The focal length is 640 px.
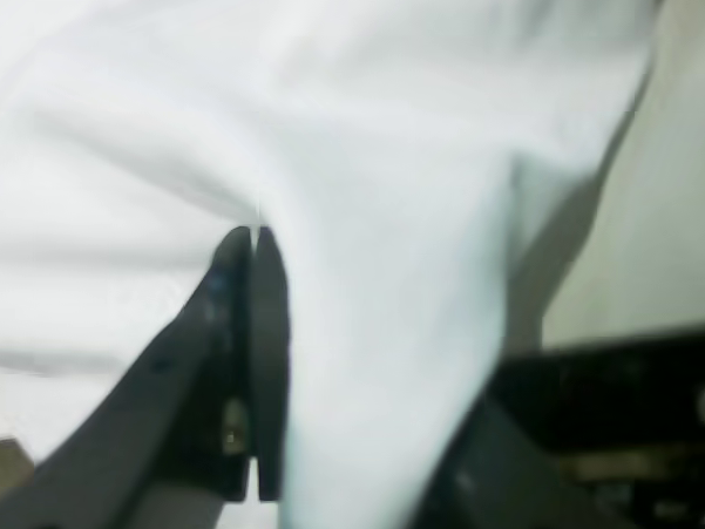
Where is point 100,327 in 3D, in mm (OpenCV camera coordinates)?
(-58, 15, 146)

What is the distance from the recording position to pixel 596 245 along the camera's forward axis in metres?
0.132

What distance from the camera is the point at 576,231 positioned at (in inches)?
5.18

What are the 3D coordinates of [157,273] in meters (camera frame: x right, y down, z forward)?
(-0.044, 0.002, 0.144)

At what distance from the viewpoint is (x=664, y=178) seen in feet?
0.441

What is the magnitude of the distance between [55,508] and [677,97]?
5.29 inches

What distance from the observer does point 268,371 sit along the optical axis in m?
0.092

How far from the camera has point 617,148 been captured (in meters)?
0.133

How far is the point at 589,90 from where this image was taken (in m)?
0.131

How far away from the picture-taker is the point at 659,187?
0.134 metres

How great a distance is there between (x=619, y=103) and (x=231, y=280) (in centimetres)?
8.7

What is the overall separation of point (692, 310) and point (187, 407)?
0.340 ft

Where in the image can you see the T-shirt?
[286, 63]

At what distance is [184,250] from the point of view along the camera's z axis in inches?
5.58
